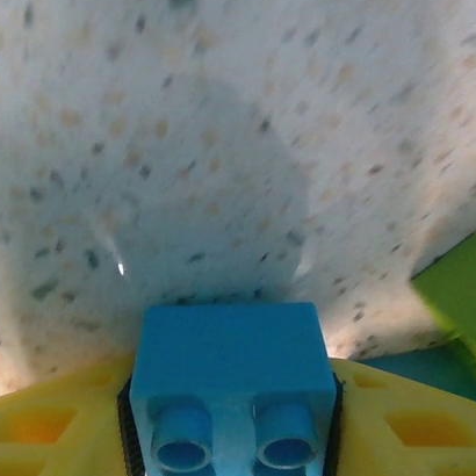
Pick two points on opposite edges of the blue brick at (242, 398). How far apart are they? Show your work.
Real size ≈ 3.2 cm
Endpoints: (130, 398), (334, 398)
Size in the image = 334 − 130 = 204 px
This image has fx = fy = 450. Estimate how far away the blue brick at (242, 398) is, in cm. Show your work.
Distance from the camera = focal length × real size ÷ size in the image = 450 × 3.2 ÷ 204 = 7.1 cm
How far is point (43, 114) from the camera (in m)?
0.066
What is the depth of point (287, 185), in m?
0.082
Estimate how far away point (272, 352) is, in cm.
7.5
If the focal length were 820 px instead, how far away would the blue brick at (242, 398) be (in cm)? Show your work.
Distance from the camera = focal length × real size ÷ size in the image = 820 × 3.2 ÷ 204 = 12.9 cm
